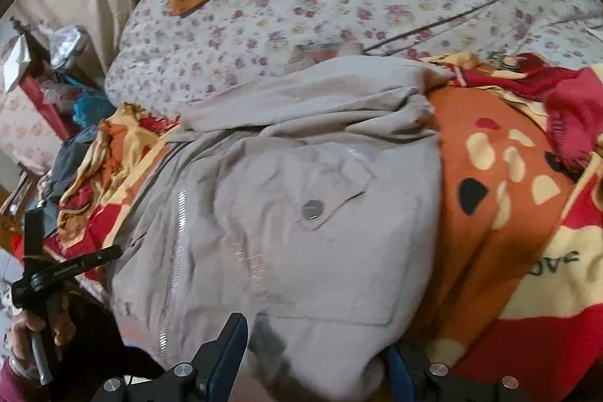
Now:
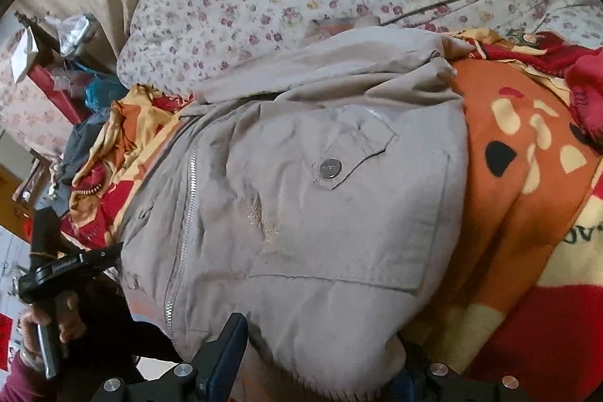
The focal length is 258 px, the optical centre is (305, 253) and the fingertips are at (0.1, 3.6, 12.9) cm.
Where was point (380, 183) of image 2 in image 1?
[359, 225]
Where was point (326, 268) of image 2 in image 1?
[308, 307]
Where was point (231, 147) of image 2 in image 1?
[217, 184]
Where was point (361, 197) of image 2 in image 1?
[340, 238]
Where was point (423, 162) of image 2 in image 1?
[398, 205]
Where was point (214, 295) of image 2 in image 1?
[205, 326]
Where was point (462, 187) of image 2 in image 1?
[434, 228]
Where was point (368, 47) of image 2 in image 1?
[348, 82]
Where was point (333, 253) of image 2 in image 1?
[314, 292]
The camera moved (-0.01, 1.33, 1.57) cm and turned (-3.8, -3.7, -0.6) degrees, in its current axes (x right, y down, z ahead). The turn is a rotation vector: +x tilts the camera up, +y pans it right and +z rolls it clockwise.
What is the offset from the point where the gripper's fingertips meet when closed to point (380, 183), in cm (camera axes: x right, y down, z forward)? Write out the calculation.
In image 1: (359, 225)
Lens distortion: too large to triangulate
Depth ≈ 13.2 cm
Right of the camera ≈ 4.1 cm
Down from the camera ≈ -3.8 cm
Offset = (right, down, depth) − fingertips = (4.1, -3.8, 13.2) − (0.1, 3.6, 12.9) = (4.0, -7.4, 0.3) cm
If I closed now, would that point be between the fingertips? no
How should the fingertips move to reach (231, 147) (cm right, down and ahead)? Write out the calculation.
In image 1: (217, 184)
Lens distortion: too large to triangulate
Depth ≈ 20.3 cm
Right of the camera ≈ -6.4 cm
Down from the camera ≈ -9.1 cm
Offset = (right, down, depth) − fingertips = (-6.4, -9.1, 20.3) − (0.1, 3.6, 12.9) = (-6.5, -12.7, 7.4) cm
If I closed now, would that point be between the fingertips? no
